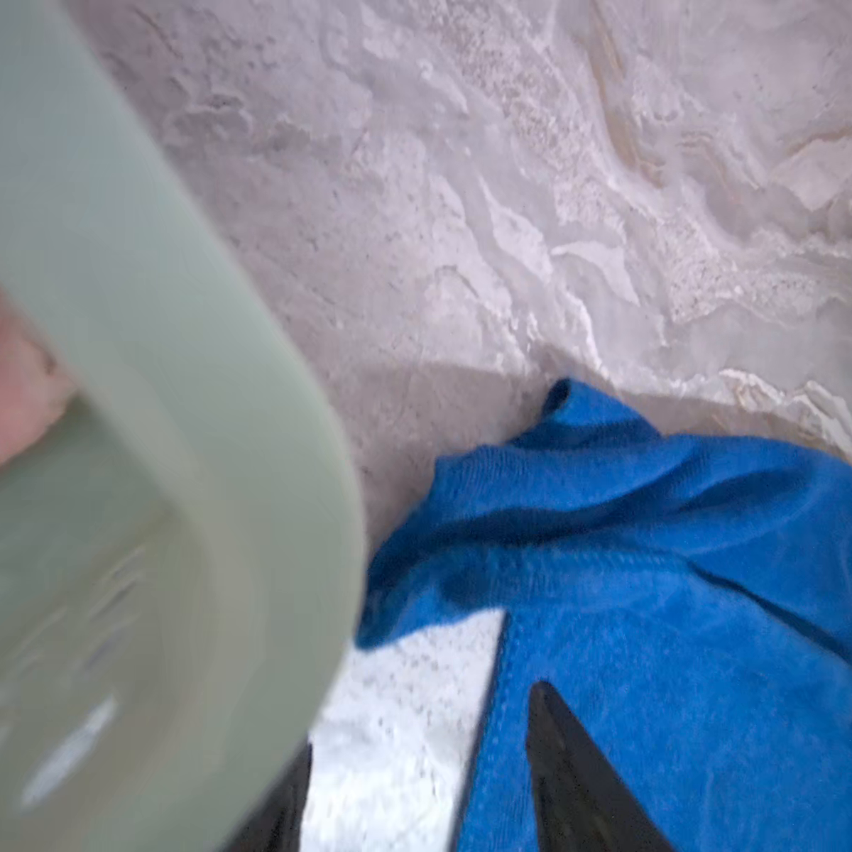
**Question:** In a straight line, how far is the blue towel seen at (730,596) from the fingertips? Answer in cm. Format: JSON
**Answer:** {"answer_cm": 12.7}

